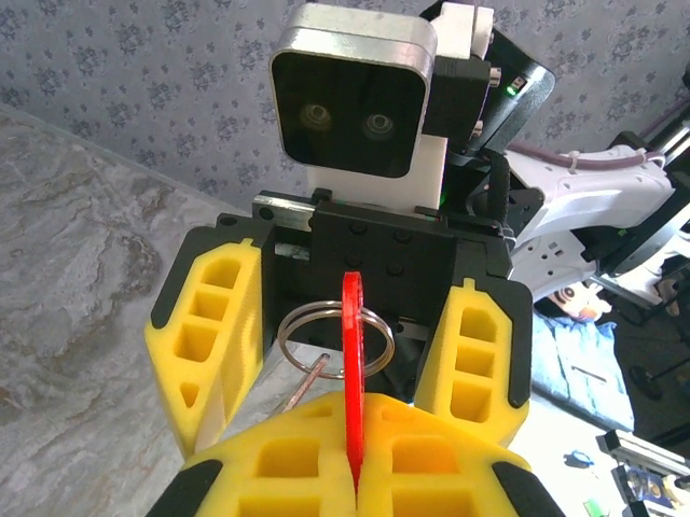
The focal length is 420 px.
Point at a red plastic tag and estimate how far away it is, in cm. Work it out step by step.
Position in the image: (353, 333)
Edge pixels: (351, 271), (355, 489)
Apparent size = sqrt((355 - 351)^2 + (489 - 271)^2) = 218 px
Physical size ≈ 3.4 cm
Distance = focal length * physical size / apparent size = 420 * 3.4 / 218 = 6.6 cm
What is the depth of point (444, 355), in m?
0.120
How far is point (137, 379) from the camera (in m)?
0.460
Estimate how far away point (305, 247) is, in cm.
17.1
